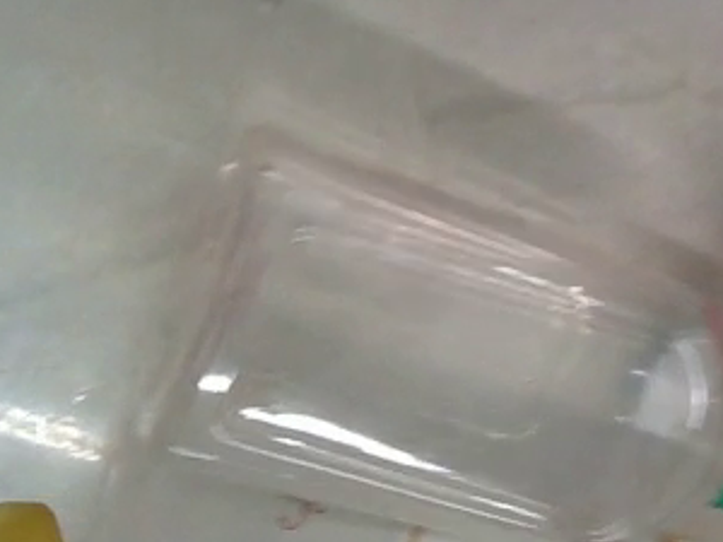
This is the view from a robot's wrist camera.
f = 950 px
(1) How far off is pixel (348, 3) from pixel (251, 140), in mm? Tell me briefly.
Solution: The direct distance between pixel (251, 140) and pixel (348, 3) works out to 36 millimetres.
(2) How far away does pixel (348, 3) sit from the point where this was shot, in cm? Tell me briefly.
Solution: Pixel (348, 3) is at a depth of 20.1 centimetres.
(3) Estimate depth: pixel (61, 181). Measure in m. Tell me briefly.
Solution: The depth of pixel (61, 181) is 0.198 metres.
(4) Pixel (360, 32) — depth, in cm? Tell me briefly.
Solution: In camera coordinates, pixel (360, 32) has a depth of 20.3 centimetres.
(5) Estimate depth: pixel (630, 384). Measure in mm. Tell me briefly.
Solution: Pixel (630, 384) appears at a camera distance of 199 millimetres.
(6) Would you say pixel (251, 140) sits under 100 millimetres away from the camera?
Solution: no
